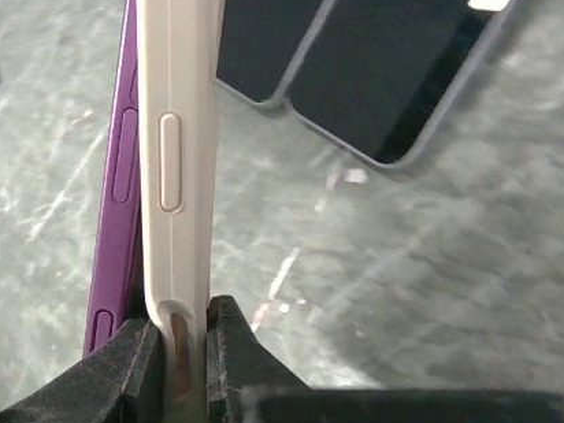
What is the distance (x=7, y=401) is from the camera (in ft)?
1.190

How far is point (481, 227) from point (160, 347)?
0.416 ft

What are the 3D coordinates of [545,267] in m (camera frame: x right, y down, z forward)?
(0.079, 0.017, 0.188)

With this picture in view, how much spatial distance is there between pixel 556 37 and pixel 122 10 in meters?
0.257

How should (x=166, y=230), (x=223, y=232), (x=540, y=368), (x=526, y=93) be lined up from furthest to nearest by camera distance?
(x=223, y=232) → (x=526, y=93) → (x=540, y=368) → (x=166, y=230)

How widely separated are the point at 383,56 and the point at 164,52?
14.8cm

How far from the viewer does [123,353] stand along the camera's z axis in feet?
0.319

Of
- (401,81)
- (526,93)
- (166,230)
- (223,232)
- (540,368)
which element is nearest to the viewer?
(166,230)

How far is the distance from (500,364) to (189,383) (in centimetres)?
11.3

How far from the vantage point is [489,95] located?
8.30 inches

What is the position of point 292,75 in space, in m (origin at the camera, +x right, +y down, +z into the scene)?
(0.003, -0.058, 0.258)

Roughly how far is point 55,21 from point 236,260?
0.860 feet

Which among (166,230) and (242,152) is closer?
(166,230)

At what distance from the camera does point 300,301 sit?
24.0 cm

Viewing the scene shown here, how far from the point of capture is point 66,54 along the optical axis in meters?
0.398

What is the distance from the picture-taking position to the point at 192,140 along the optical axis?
4.08 inches

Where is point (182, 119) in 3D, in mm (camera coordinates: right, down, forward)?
(-17, -16, 102)

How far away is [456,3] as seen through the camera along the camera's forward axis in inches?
8.54

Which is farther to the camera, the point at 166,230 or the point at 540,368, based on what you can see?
the point at 540,368

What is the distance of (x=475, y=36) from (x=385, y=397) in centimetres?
19.8

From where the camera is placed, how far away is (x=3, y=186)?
0.419 metres

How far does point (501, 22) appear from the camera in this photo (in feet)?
0.685
